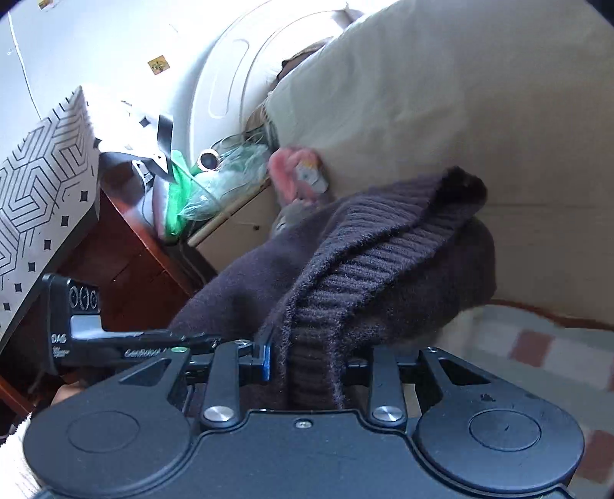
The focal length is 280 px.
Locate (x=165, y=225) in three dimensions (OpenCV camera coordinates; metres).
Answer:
(-0.325, -0.098, 0.635)

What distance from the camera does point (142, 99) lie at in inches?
31.93

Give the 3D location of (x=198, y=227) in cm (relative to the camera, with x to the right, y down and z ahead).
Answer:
(-26.7, -10.1, 72.3)

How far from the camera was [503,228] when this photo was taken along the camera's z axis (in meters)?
0.38

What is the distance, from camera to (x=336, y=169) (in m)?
0.61

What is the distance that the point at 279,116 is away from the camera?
70.3cm

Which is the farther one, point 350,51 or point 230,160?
point 230,160

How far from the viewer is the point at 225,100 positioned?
892mm

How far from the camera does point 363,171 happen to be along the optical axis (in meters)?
0.55

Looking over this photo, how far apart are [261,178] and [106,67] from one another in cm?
80.9

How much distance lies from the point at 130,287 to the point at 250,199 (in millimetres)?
420

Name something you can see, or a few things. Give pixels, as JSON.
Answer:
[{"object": "patterned box", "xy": [42, 177]}, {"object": "checked blanket", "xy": [537, 357]}]

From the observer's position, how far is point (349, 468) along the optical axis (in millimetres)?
41

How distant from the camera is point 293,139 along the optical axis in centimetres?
69.6

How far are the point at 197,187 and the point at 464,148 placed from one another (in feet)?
2.06

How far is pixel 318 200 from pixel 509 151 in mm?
471

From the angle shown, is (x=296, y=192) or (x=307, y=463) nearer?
(x=307, y=463)

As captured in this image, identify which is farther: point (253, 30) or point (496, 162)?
point (253, 30)
